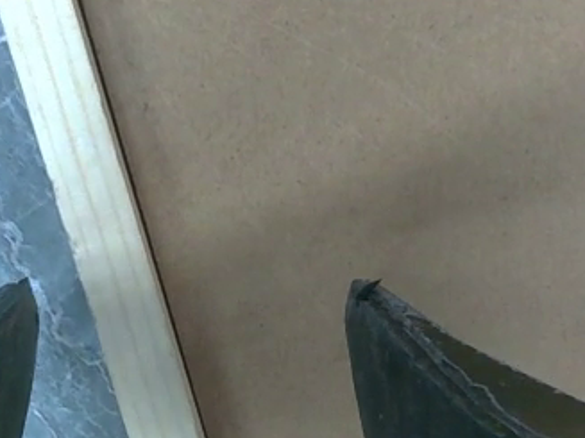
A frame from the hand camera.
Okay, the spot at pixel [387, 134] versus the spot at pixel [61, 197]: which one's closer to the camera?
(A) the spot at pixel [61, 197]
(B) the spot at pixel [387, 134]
A
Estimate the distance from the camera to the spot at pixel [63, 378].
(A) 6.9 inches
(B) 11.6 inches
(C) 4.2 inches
A
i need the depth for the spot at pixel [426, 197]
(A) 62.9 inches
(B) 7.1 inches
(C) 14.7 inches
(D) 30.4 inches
B
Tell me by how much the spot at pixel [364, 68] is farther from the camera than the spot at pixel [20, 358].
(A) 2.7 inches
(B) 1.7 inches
B
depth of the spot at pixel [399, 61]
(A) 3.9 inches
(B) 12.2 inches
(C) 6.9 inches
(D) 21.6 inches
C
